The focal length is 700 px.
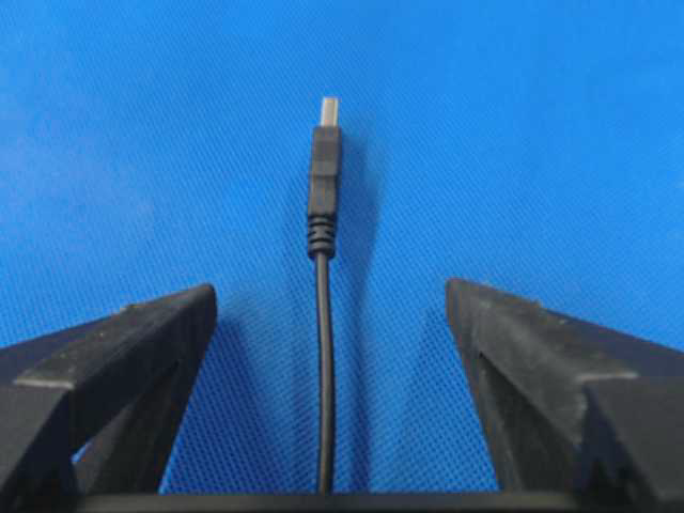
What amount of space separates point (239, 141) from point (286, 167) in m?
0.015

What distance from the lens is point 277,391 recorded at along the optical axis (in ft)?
0.481

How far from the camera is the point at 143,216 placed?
0.170 meters

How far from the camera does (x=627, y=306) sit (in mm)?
151

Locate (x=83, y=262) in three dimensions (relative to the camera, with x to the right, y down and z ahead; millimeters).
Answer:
(-60, -1, 165)

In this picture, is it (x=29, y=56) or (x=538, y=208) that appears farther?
(x=29, y=56)

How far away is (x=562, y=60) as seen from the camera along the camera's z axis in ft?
0.609

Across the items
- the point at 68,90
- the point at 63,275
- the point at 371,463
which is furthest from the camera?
the point at 68,90

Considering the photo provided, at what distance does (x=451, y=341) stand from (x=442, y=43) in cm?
8.8

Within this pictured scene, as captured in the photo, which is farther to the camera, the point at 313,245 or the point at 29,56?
the point at 29,56

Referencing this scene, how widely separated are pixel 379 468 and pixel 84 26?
15.3 centimetres

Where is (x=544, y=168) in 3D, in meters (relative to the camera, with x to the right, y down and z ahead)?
(0.051, -0.024, 0.170)

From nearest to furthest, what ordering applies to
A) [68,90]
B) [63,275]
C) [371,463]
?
[371,463] → [63,275] → [68,90]

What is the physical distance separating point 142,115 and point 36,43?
4.6cm

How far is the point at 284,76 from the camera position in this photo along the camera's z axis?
189 mm

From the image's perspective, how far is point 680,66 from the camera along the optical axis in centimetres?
18.3

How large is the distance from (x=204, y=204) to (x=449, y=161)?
0.201 feet

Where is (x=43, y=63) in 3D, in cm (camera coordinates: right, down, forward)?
(-8.4, -5.8, 19.8)

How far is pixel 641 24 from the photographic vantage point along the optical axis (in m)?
0.191

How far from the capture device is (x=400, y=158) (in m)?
0.173

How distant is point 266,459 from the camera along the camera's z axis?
0.140 metres

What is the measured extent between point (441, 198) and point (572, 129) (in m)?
0.039

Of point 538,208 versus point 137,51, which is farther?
point 137,51
